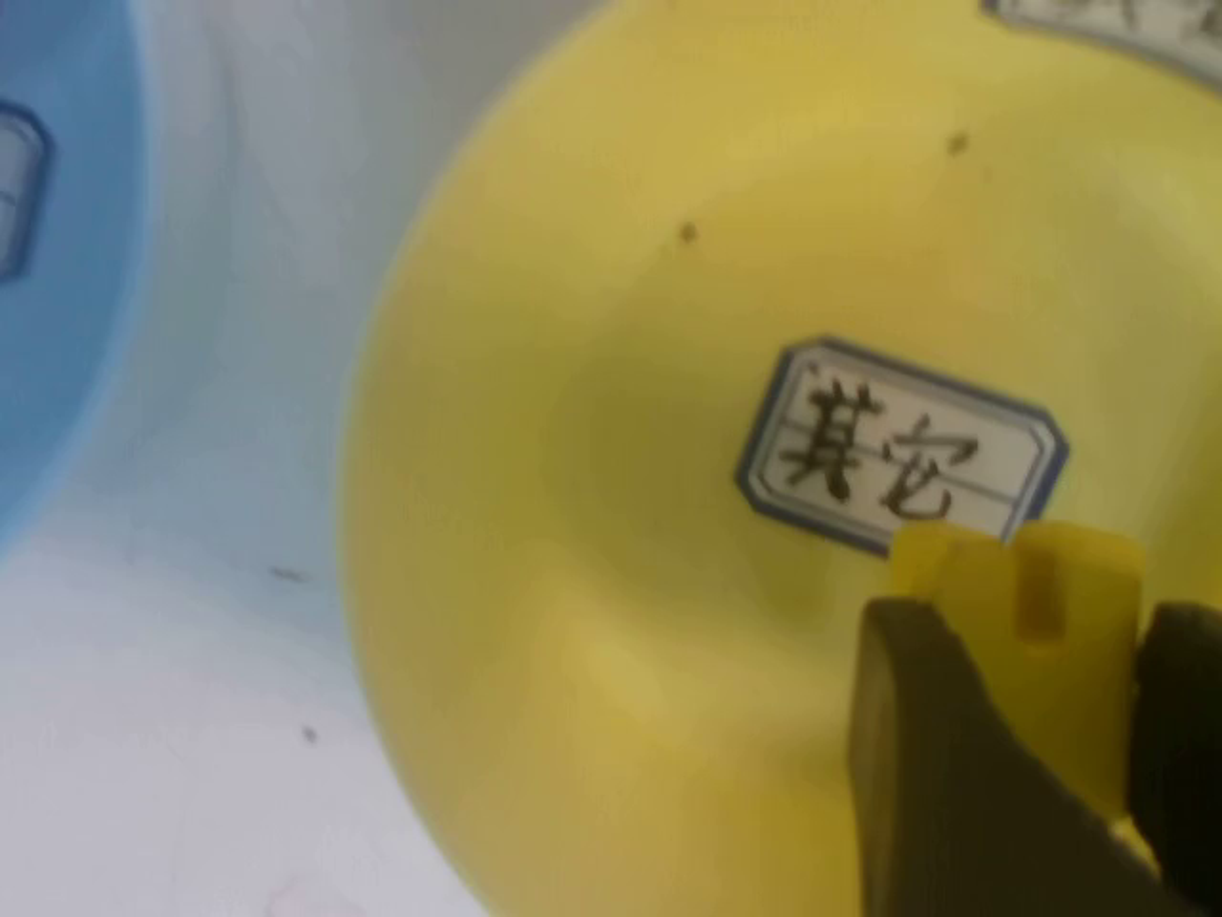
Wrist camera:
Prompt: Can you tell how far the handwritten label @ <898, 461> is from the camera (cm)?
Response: 14.8 centimeters.

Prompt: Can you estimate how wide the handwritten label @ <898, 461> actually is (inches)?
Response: 0.9 inches.

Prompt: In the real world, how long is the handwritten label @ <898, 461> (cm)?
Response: 3.8 centimeters.

